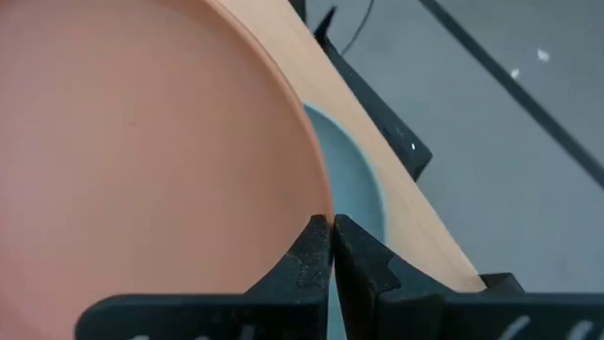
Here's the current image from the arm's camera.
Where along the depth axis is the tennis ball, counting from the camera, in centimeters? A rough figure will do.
not in frame
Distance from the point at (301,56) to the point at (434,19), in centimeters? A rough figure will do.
138 cm
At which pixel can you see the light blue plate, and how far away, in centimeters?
(353,186), 22 cm
